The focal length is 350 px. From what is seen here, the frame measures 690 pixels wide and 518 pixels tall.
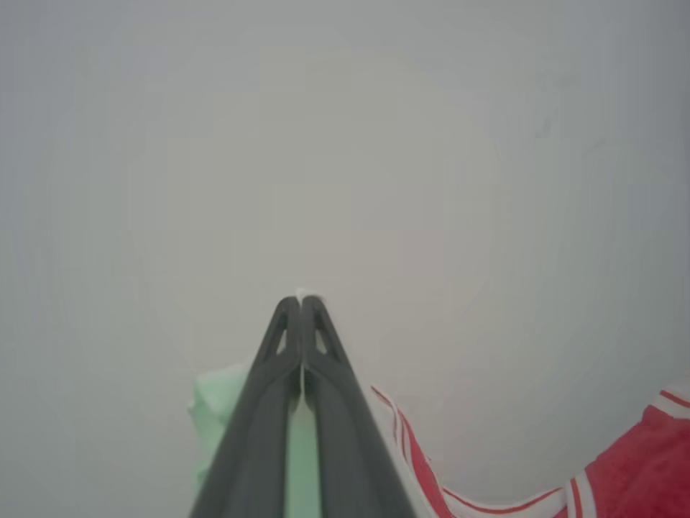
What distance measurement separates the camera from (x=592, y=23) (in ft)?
1.603

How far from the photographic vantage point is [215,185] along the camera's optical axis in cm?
36.5

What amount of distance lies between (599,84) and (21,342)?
24.83 inches

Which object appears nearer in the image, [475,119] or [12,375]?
[12,375]

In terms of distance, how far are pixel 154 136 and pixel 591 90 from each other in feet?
1.634

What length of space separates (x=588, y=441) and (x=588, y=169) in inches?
11.74

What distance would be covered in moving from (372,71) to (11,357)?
17.85 inches

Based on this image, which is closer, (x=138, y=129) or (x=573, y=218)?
(x=138, y=129)

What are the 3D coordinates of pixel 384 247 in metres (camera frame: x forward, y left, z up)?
(0.425, -0.046, 0.013)

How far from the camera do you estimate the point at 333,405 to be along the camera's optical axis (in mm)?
67

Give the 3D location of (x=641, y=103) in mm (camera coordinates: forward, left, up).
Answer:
(496, -388, 204)

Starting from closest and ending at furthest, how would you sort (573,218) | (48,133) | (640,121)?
(48,133) < (573,218) < (640,121)

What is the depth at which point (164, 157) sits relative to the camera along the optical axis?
34.9cm

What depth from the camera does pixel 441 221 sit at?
1.341 feet

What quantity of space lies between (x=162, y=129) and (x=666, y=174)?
2.120ft

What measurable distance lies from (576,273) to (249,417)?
46.2 cm

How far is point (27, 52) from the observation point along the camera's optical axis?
316 millimetres

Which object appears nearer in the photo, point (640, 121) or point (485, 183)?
point (485, 183)

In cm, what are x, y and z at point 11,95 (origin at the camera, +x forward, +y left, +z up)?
(30.9, 32.7, 16.3)

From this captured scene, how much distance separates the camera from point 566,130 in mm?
418

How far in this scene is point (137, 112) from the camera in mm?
348

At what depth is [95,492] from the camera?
0.711ft

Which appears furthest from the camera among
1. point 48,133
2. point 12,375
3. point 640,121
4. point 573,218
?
point 640,121
